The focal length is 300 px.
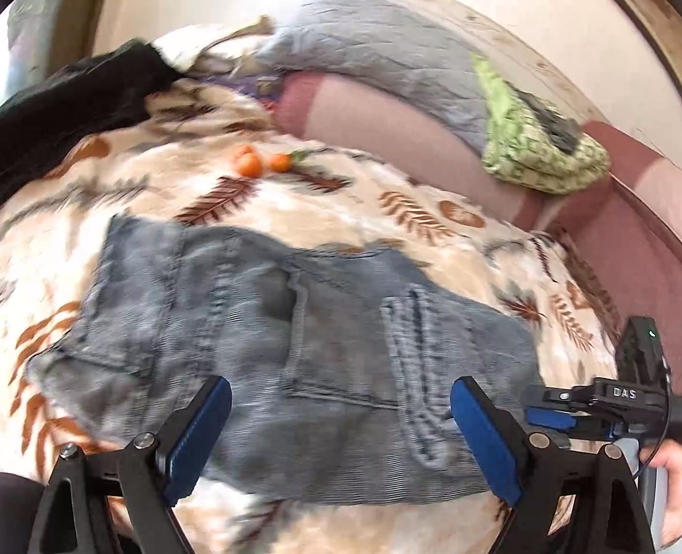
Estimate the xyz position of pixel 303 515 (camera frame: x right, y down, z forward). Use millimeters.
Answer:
(-22, 137, 130)

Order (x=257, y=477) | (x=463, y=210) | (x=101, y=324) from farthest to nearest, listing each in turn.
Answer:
(x=463, y=210) → (x=101, y=324) → (x=257, y=477)

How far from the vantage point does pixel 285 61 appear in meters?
0.553

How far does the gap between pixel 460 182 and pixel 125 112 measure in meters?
0.768

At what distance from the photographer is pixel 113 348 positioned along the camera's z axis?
5.15 inches

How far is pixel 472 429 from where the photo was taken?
83 mm

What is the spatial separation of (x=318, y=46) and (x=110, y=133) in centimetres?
47.5

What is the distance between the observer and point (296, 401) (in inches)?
5.88

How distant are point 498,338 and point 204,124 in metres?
0.565

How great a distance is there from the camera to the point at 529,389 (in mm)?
226

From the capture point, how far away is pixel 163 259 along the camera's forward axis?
0.178m

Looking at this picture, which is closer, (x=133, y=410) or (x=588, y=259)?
(x=133, y=410)

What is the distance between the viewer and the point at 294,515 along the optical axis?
129mm

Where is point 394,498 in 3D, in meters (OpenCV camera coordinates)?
(0.031, 0.124, 0.131)

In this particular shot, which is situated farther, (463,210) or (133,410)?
(463,210)

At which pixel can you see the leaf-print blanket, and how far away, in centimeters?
(350, 193), 45.5 centimeters

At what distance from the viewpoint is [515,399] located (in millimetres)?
231

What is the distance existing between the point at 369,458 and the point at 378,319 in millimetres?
124
